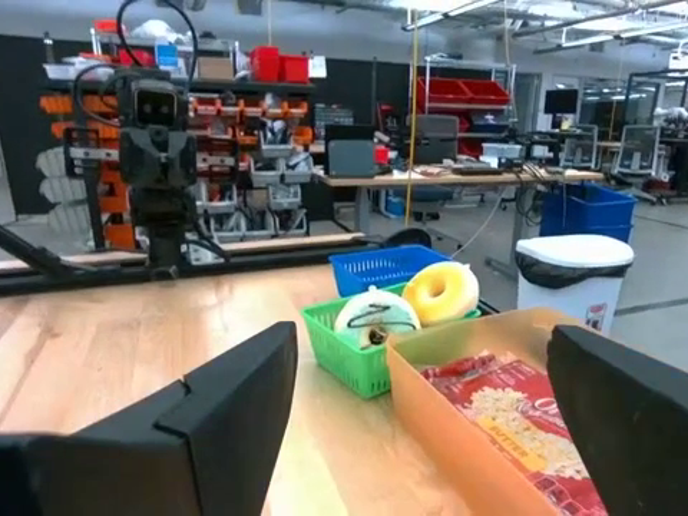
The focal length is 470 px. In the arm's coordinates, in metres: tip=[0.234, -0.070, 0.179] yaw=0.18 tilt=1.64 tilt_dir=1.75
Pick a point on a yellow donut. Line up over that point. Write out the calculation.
Yellow donut: pixel (440, 294)
Where the gripper would land: below the picture
Gap right in the picture ≈ 0.060 m
Gap up in the picture ≈ 0.355 m
Picture right, in the arm's axes = (cos(yaw), sin(yaw)) = (cos(0.18), sin(0.18)) = (0.984, 0.179)
Picture up, in the arm's axes = (-sin(yaw), cos(yaw)) = (-0.179, 0.984)
Move = gap right * picture right + gap up * picture up = 0.060 * (0.984, 0.179) + 0.355 * (-0.179, 0.984) = (-0.005, 0.360) m
Target = tip + move = (0.234, -0.070) + (-0.005, 0.360) = (0.229, 0.290) m
Length of the move = sqrt((-0.005)^2 + 0.360^2) = 0.360 m
Lined up before moving (within 0.02 m)? 0.360 >= 0.02, so no
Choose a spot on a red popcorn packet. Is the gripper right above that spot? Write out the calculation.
Red popcorn packet: pixel (505, 396)
Where the gripper would land: below the picture
Gap right in the picture ≈ 0.096 m
Gap up in the picture ≈ 0.224 m
Picture right, in the arm's axes = (cos(yaw), sin(yaw)) = (cos(0.18), sin(0.18)) = (0.984, 0.179)
Picture up, in the arm's axes = (-sin(yaw), cos(yaw)) = (-0.179, 0.984)
Move = gap right * picture right + gap up * picture up = 0.096 * (0.984, 0.179) + 0.224 * (-0.179, 0.984) = (0.054, 0.238) m
Target = tip + move = (0.234, -0.070) + (0.054, 0.238) = (0.288, 0.168) m
Length of the move = sqrt(0.054^2 + 0.238^2) = 0.244 m
Lined up (within 0.02 m)? 0.244 >= 0.02, so no
